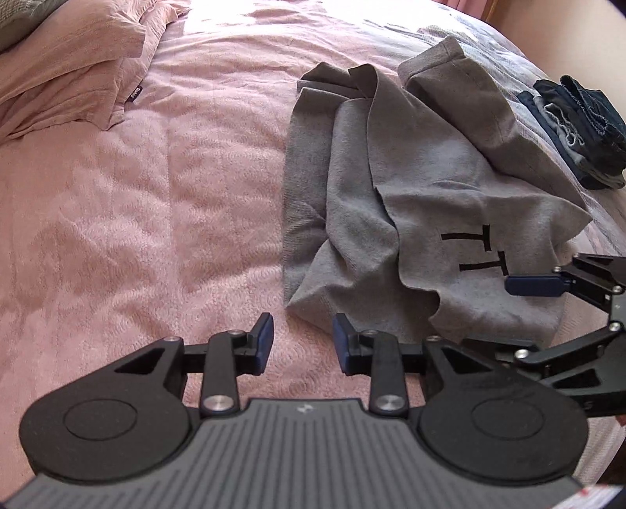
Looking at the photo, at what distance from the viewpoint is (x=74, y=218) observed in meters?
0.232

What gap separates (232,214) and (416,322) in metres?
0.187

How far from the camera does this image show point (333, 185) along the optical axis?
0.270 m

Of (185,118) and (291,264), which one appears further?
(185,118)

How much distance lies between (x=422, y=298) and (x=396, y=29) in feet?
2.276

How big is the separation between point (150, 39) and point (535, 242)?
0.638 metres

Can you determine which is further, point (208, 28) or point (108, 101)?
point (208, 28)

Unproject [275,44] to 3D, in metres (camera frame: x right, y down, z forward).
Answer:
(-0.051, -0.361, 0.416)

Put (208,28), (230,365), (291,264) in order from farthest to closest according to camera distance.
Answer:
1. (208,28)
2. (291,264)
3. (230,365)

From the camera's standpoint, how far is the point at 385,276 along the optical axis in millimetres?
232

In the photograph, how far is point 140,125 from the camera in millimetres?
309

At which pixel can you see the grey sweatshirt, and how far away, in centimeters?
(411, 204), 26.2 centimeters

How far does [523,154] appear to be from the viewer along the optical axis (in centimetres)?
26.2

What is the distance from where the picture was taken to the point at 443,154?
306 mm

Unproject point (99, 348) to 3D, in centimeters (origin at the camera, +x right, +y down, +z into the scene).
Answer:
(-17.3, 8.2, 19.3)

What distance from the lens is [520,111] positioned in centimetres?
46.3

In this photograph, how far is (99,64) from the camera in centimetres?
27.0

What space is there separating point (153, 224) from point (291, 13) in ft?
1.936

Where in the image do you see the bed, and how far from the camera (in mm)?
(137, 219), 259 mm
